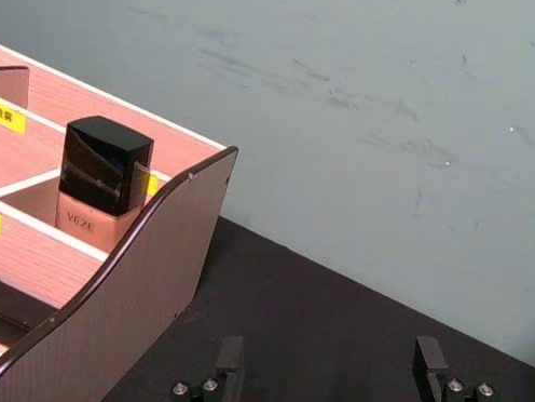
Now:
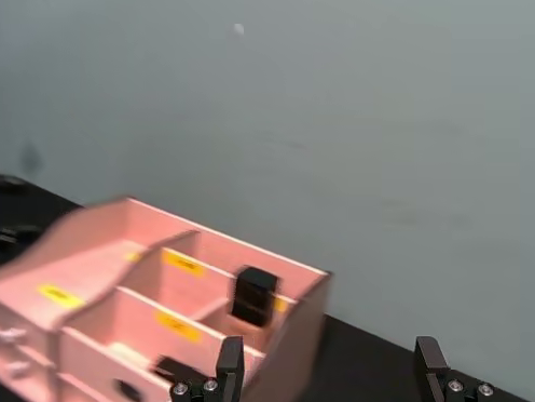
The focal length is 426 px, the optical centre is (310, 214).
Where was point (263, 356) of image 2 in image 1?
[106, 256]
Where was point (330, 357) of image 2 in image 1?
[225, 269]
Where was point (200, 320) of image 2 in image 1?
[5, 198]
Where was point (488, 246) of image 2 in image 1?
[436, 145]
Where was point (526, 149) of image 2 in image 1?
[509, 18]
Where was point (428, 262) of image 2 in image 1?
[360, 159]
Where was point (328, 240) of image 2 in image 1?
[234, 121]
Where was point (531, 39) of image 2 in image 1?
out of view
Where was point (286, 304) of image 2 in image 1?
[160, 184]
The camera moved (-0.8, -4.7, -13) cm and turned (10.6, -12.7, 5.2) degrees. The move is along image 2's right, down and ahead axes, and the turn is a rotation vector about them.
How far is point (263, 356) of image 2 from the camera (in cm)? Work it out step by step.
In image 1: (106, 256)
Lens distortion: small
Without the rotation = (106, 256) rotated by (-10.6, 12.7, -5.2) degrees = (215, 346)
Disparity in x = 215 - 263 = -48 px
Pixels from centre = 215 - 310 = -95 px
Depth = (focal length * move right - pixels from centre * move ahead) / disparity = (426 * (-0.8) - (-95) * (-13)) / (-48) = (-340.8 - 1235) / (-48) = -1575.8 / (-48) = 32.8 cm
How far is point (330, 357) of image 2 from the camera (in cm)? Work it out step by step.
In image 1: (225, 269)
Lens distortion: small
Without the rotation = (225, 269) rotated by (-10.6, 12.7, -5.2) degrees = (328, 354)
Disparity in y = 354 - 357 = -3 px, too small to triangulate
Estimated depth ≈ 51.8 cm
